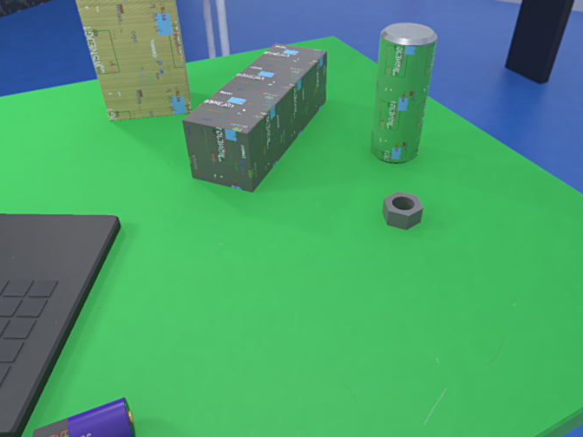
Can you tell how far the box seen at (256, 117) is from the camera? 47.4 cm
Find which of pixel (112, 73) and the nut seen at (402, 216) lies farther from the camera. Pixel (112, 73)
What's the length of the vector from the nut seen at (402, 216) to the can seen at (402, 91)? 12.6 cm
